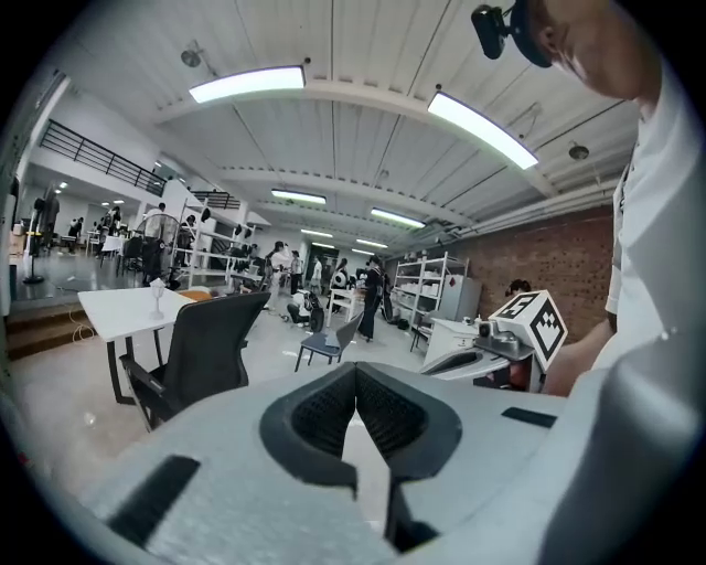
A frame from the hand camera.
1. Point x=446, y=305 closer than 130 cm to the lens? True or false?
False.
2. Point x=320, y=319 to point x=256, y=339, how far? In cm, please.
120 cm.
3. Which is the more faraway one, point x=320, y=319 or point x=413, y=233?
Point x=413, y=233.
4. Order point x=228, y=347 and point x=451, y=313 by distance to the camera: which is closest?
Point x=228, y=347.
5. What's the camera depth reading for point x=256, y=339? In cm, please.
212 cm.
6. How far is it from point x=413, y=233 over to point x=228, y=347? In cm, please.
493 cm.
